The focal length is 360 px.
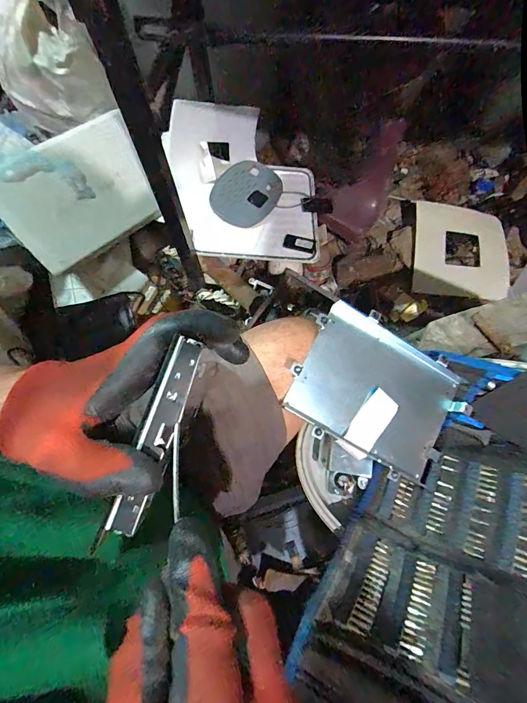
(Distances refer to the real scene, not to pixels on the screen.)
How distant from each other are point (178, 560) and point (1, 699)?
102 mm

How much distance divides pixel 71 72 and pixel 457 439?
982mm

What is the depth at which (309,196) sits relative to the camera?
91.8 centimetres

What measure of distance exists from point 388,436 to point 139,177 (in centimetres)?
73.3

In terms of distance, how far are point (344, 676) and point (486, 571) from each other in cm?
18.1

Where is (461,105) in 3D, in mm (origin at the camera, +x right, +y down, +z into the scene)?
(569, -707, 1027)

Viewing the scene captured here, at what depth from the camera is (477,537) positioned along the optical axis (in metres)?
0.391

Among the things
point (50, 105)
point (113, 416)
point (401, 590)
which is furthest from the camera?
point (50, 105)

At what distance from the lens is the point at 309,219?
881mm

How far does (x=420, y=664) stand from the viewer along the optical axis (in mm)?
295

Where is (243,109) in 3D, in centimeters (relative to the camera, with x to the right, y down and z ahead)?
(-4.7, -56.4, 83.2)

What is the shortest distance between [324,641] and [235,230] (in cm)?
77.7

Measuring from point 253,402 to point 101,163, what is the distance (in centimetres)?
65.4

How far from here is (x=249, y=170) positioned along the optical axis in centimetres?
89.0

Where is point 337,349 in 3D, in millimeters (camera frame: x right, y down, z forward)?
(87, -2, 418)

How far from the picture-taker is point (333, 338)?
1.368 ft

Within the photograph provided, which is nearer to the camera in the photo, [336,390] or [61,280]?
[336,390]

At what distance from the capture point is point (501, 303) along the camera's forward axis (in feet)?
1.769

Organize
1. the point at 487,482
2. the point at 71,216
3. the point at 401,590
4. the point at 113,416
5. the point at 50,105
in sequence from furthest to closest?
the point at 50,105
the point at 71,216
the point at 487,482
the point at 401,590
the point at 113,416

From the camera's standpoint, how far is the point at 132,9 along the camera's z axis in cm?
38.6

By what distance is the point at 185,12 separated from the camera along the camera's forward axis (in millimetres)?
414

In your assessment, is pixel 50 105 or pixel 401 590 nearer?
pixel 401 590
